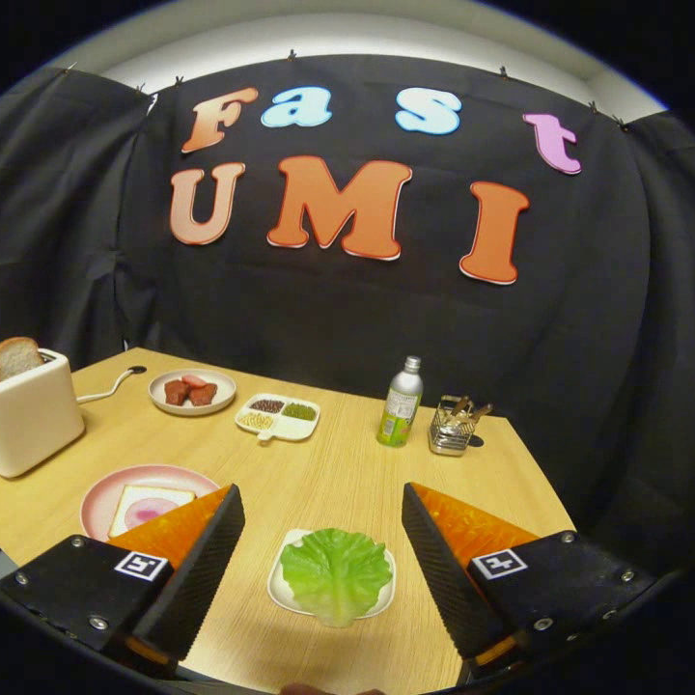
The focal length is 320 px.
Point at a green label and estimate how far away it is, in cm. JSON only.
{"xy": [400, 403], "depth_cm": 56.5}
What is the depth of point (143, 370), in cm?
79.4
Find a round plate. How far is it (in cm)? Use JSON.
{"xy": [192, 392], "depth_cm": 68.7}
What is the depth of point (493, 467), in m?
0.534
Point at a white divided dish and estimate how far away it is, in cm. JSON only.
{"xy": [278, 418], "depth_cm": 63.4}
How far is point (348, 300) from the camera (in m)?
0.840
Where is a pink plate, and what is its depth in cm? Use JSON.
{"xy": [106, 497], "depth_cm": 31.4}
